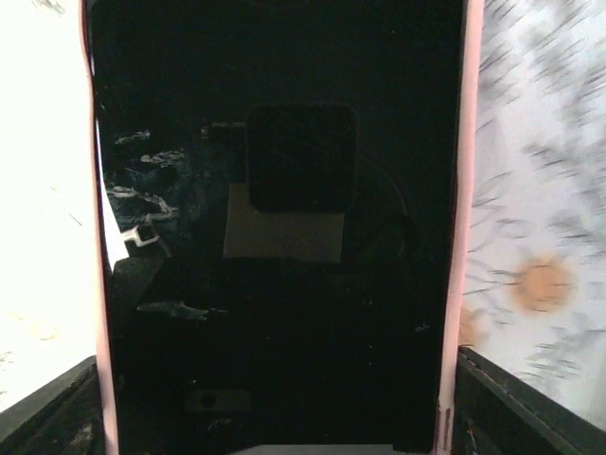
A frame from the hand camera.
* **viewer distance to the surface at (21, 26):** 4 inches
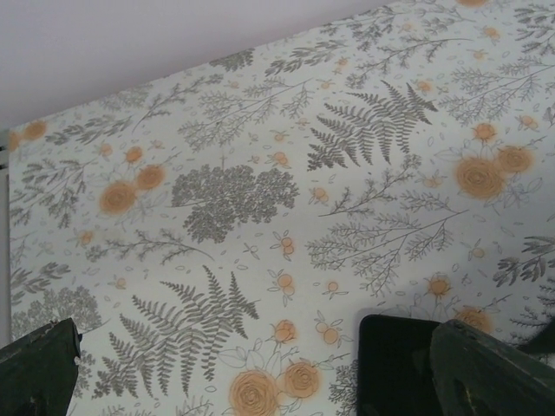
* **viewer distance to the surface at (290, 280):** 13 inches
